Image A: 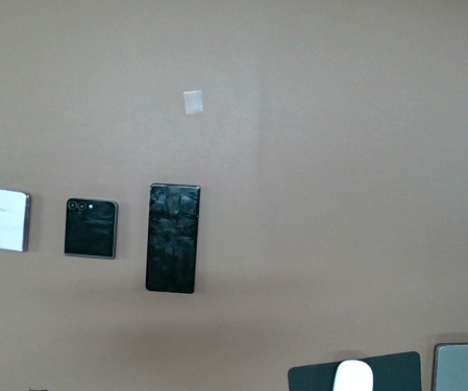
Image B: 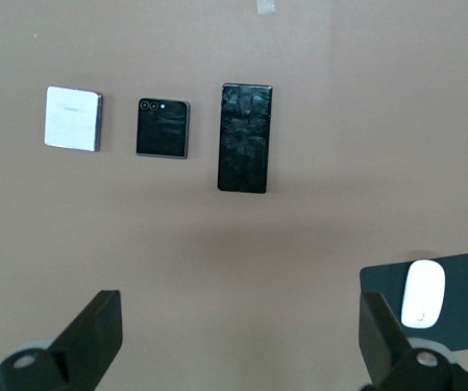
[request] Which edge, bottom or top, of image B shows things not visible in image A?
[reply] bottom
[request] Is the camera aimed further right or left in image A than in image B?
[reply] right
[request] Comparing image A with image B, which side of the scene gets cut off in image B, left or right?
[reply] right
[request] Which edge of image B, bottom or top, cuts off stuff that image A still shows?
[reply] top
